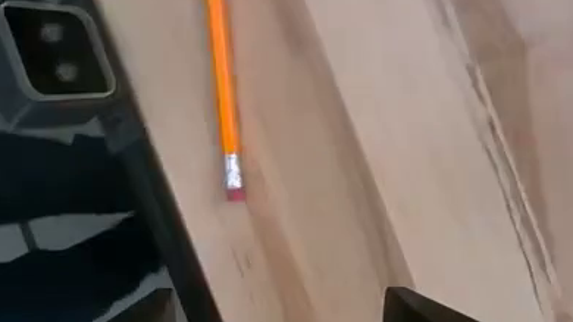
how much do we translate the arm in the plane normal to the approach direction to target the orange pencil
Options: left by 2 cm, then down by 6 cm | left by 2 cm, then up by 6 cm
left by 2 cm, then up by 6 cm
How far is the orange pencil from where the picture was taken?
Options: 10 cm | 6 cm | 18 cm | 3 cm
18 cm
